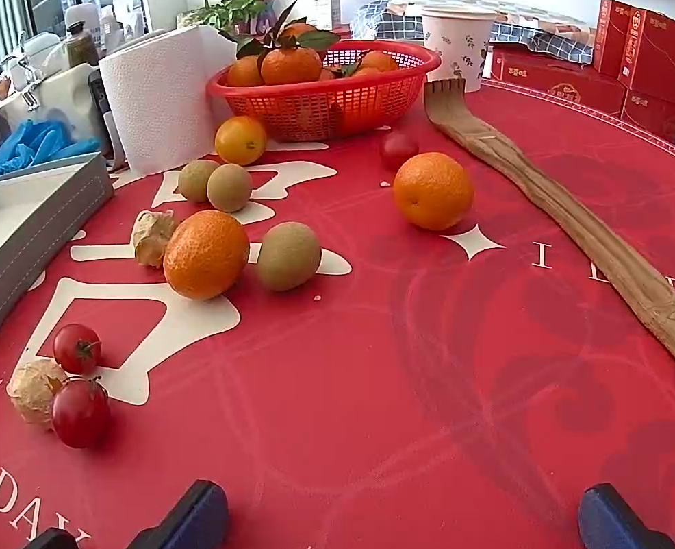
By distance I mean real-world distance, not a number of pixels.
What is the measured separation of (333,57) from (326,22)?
148.4 centimetres

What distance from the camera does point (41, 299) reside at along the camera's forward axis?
0.662ft

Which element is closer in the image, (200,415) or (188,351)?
(200,415)

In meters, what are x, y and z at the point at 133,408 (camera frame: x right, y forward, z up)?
(-0.077, 0.138, -0.045)

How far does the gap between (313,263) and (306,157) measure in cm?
13.0

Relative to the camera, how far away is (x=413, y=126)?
298mm

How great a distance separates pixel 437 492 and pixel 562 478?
38mm

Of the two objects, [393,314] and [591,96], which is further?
[591,96]

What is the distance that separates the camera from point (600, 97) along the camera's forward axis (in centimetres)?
106.4

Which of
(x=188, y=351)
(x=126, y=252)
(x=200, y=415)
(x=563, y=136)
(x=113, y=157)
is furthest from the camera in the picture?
(x=113, y=157)

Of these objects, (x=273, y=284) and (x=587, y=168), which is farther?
(x=587, y=168)

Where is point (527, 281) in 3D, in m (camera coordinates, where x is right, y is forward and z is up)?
(0.078, 0.163, -0.001)

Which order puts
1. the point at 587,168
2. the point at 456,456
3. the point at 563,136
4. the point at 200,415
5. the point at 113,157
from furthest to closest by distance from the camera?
the point at 113,157 > the point at 563,136 > the point at 587,168 > the point at 200,415 > the point at 456,456

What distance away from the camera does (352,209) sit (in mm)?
215

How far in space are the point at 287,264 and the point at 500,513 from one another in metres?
0.11

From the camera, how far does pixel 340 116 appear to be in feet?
0.86

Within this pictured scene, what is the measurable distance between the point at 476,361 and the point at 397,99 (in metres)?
0.20

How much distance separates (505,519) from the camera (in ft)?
0.31

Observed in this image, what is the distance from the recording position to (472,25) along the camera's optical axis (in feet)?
1.04

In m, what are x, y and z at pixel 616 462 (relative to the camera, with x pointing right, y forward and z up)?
(0.085, 0.099, -0.055)

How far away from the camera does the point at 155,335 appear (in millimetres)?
164

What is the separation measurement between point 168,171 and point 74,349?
0.608 ft

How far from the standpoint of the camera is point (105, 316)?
179mm
